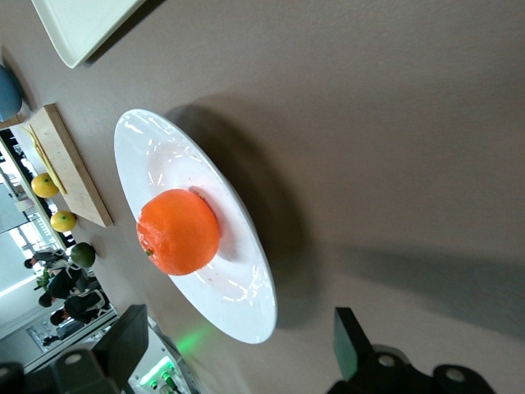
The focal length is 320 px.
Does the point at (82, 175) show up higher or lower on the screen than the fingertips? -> The point at (82, 175) is higher in the image.
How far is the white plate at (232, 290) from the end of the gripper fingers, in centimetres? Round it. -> The white plate at (232, 290) sits 15 cm from the gripper's fingertips.
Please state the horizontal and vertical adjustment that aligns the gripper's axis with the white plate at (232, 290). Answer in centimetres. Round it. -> To center the white plate at (232, 290) on the tool axis, the gripper moves 2 cm to the left and 5 cm down.
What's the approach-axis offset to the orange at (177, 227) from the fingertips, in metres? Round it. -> Only counting the approach direction, the orange at (177, 227) is forward of the fingertip plane by 0.09 m.
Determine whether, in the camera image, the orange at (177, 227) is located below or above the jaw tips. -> The orange at (177, 227) appears above the jaw tips in the camera image.
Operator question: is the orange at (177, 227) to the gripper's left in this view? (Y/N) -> Y
